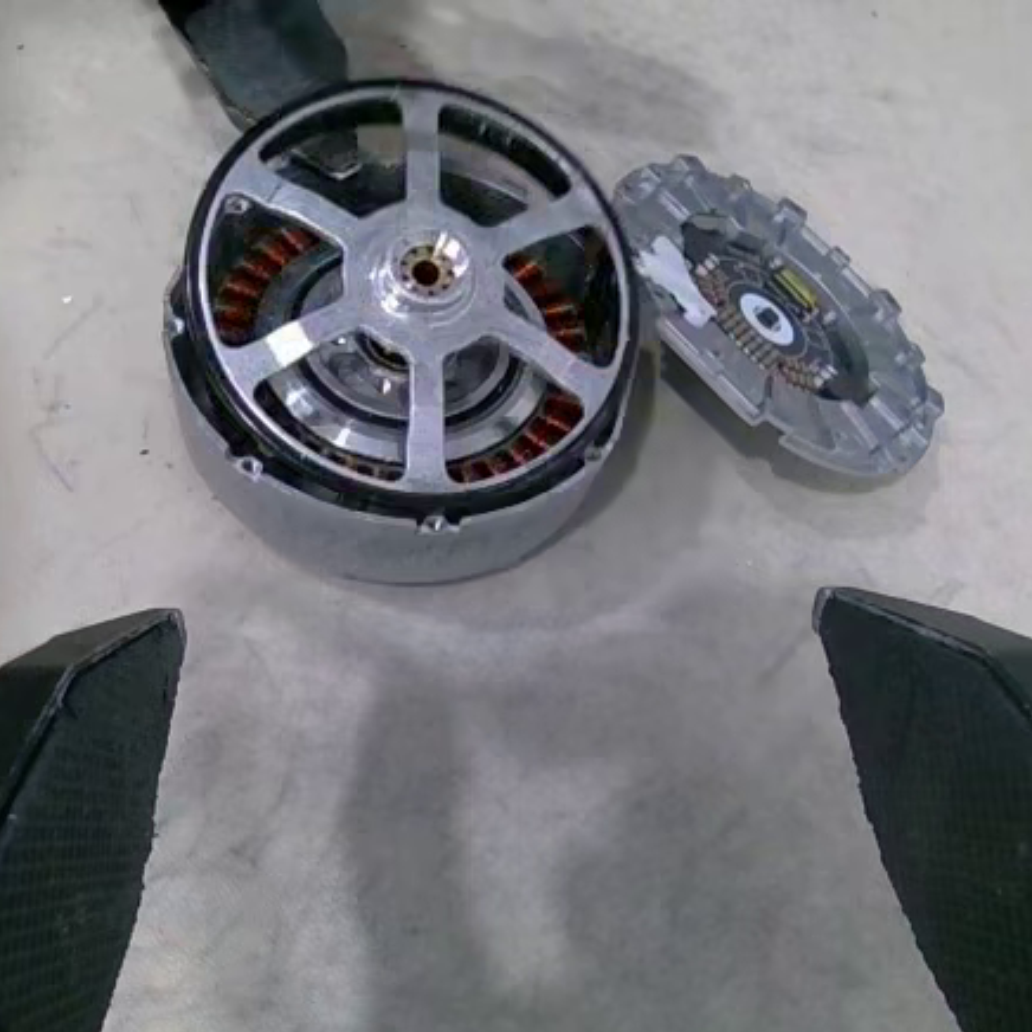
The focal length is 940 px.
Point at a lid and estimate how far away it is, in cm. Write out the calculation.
Location: (782, 330)
Edges: (629, 175), (919, 457)
Span in the image = √((919 - 629)² + (457 - 175)²) = 405 px
Physical span ≈ 8.7 cm
Depth = focal length · physical span / span in the image = 940 · 8.7 / 405 = 20.2 cm
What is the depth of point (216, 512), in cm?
18.6
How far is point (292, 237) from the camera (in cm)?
18.1
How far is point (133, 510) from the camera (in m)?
0.18
